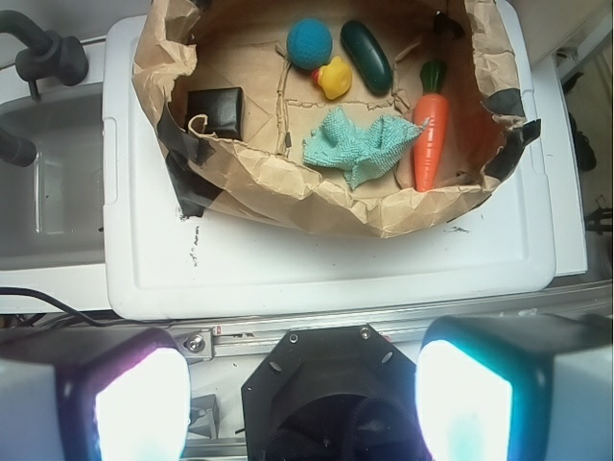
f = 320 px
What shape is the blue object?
The blue object is round, like a ball.
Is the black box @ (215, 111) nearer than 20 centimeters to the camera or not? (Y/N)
N
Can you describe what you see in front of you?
I see an open brown paper bag with black patches on a white surface, holding a blue ball, a rubber duck, a dark green vegetable-like item, a carrot, a teal cloth and a small black box. To the left is a grey sink with a dark tap. Parts of my gripper, with bright glowing lights, show along the bottom.
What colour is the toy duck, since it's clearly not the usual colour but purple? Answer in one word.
Yellow
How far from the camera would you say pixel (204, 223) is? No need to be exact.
28 centimeters
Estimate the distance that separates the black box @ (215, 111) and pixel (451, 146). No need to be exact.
20 centimeters
